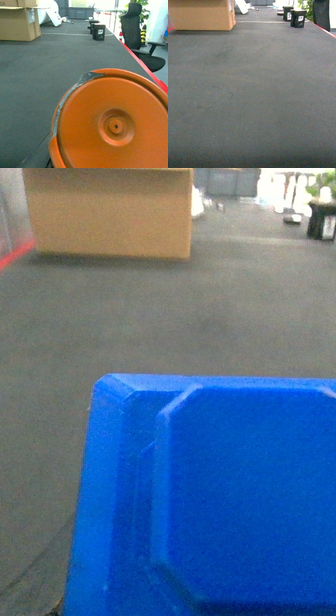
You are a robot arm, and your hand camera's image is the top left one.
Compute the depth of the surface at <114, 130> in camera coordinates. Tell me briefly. Depth: 6.9 centimetres.
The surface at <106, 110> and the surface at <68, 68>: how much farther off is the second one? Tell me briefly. About 64.8 centimetres further away.
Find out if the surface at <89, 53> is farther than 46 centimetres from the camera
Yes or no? Yes.
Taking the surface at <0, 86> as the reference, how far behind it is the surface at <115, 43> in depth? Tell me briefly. Around 65.1 centimetres deeper.
